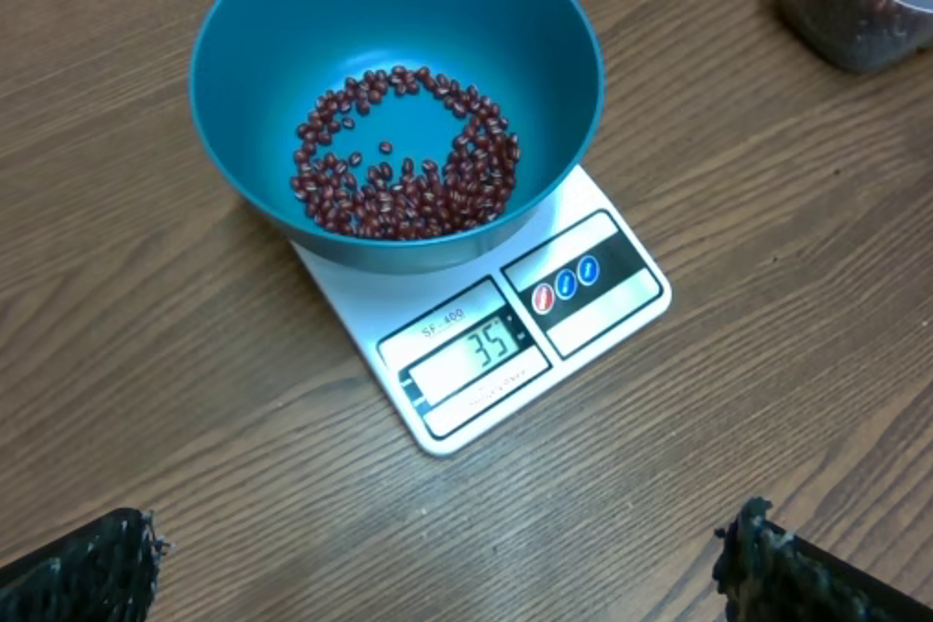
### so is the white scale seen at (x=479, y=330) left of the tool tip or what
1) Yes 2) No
2

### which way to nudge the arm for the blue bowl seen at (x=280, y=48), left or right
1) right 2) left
2

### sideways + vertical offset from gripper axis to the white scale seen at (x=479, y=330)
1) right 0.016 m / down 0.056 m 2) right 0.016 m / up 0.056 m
1

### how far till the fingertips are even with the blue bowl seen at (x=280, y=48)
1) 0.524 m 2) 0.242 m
2

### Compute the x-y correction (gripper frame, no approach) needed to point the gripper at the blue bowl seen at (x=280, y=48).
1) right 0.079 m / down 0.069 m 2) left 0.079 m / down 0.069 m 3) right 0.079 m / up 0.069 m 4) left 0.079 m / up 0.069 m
4

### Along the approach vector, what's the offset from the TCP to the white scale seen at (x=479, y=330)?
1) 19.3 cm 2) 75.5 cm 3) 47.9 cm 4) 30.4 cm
1

